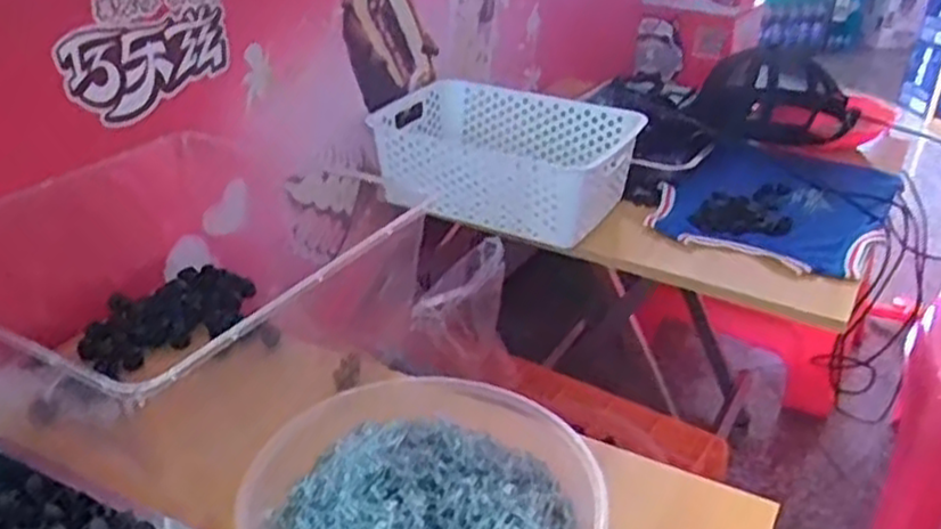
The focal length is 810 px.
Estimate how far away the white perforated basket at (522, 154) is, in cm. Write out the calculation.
Edges: (365, 121), (629, 170)
Actual size ≈ 34.8 cm
Apparent size = √((629 − 365)² + (170 − 121)²) = 269 px
Depth = focal length × actual size ÷ apparent size = 810 × 34.8 ÷ 269 = 104.8 cm
